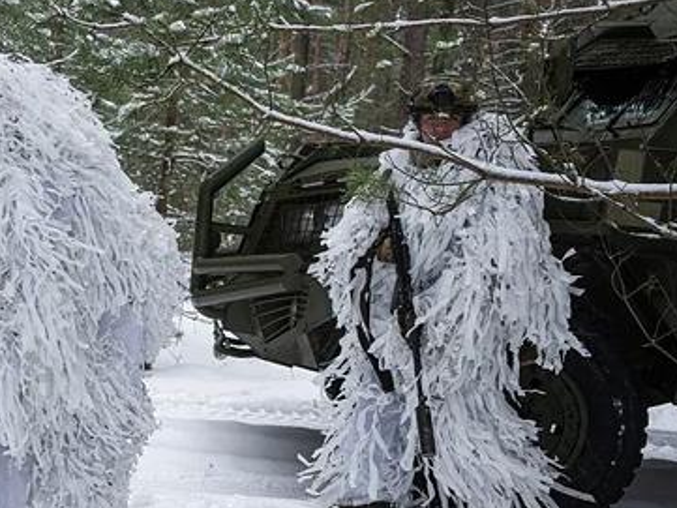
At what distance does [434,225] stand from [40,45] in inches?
67.9

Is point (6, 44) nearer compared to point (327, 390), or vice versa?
point (6, 44)

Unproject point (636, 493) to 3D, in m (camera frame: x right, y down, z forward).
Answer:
(1.70, 1.39, 5.14)

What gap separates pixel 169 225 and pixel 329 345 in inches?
77.2

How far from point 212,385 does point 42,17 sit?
4.56m

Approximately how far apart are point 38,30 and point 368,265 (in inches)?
66.3

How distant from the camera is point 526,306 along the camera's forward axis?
138 inches

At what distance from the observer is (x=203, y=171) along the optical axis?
388 inches

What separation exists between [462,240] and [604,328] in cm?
97

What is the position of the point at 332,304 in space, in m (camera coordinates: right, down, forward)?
(-0.03, 0.24, 3.97)

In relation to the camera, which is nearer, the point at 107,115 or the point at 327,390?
the point at 327,390

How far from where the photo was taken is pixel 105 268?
2394 mm

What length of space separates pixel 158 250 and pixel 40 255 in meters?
0.51

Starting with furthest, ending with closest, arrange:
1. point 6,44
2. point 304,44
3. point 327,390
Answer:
point 304,44, point 327,390, point 6,44

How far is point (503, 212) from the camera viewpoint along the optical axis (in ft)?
11.6

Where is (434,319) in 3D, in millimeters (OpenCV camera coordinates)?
(384, 271, 3572)

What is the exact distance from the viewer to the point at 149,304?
258 centimetres

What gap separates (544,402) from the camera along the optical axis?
408 cm

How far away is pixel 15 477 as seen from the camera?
2.18 metres

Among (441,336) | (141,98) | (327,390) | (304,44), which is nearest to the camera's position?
(441,336)

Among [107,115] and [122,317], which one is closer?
[122,317]

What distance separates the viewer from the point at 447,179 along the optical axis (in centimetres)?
350

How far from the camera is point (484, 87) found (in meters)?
3.63
